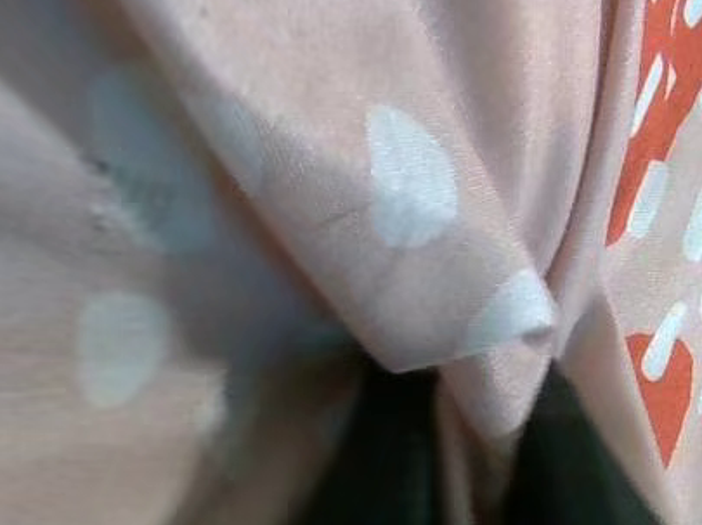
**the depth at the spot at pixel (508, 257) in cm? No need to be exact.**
7 cm

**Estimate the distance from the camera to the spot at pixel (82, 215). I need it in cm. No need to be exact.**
7 cm

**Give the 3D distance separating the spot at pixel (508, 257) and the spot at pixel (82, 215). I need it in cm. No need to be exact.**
4 cm

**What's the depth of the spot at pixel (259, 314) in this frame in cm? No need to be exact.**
8 cm

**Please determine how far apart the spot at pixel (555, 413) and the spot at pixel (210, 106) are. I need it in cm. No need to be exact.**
5 cm

